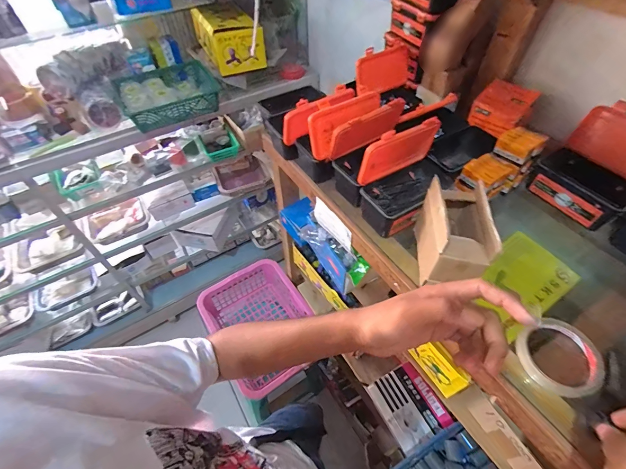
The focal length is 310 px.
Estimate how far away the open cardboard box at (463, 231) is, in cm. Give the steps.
Opposite edges: (436, 177), (436, 283)
Real size ≈ 14.8 cm
Apparent size = 283 - 177 = 106 px
Depth = focal length × real size / apparent size = 310 × 14.8 / 106 = 43.3 cm
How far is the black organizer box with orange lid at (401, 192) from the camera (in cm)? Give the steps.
Opposite edges: (364, 218), (451, 176)
Real size ≈ 15.5 cm
Apparent size = √((451 - 364)² + (218 - 176)²) = 97 px
Depth = focal length × real size / apparent size = 310 × 15.5 / 97 = 49.5 cm
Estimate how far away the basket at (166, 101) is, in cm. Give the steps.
Opposite edges: (122, 108), (216, 80)
Real size ≈ 32.3 cm
Apparent size = √((216 - 122)² + (108 - 80)²) = 98 px
Depth = focal length × real size / apparent size = 310 × 32.3 / 98 = 102.2 cm
